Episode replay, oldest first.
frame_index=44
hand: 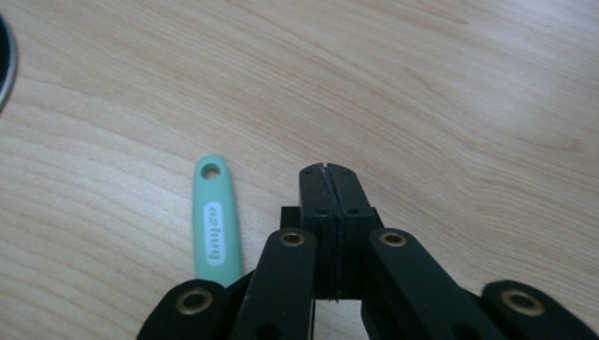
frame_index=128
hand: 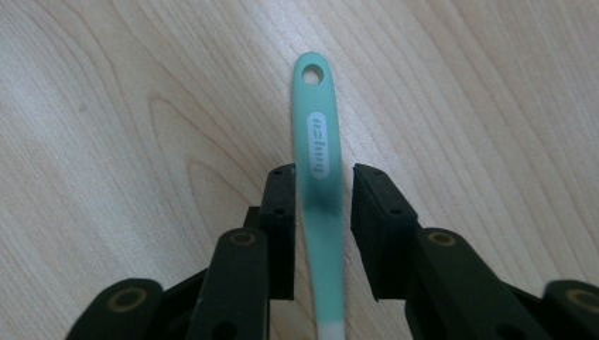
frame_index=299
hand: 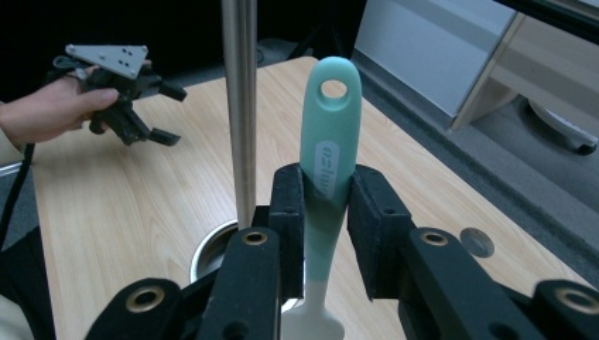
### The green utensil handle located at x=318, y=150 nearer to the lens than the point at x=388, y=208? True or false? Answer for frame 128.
false

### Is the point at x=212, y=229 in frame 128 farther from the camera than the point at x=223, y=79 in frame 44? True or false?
false

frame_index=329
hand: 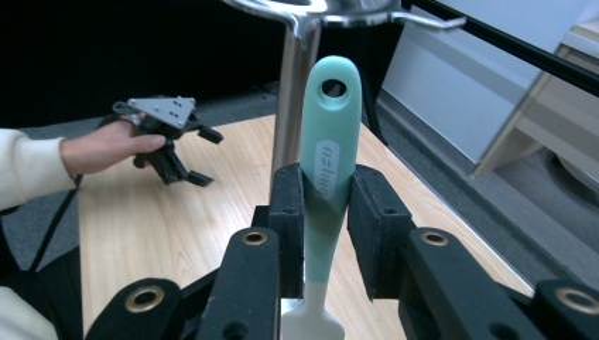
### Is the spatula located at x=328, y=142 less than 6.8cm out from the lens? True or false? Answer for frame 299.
false

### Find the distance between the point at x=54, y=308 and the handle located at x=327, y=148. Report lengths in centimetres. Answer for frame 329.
55.4cm

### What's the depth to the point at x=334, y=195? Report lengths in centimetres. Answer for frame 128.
9.8cm

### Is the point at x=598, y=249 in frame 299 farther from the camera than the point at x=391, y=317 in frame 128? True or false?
true

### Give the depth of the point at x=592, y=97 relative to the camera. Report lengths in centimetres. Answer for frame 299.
108.5cm

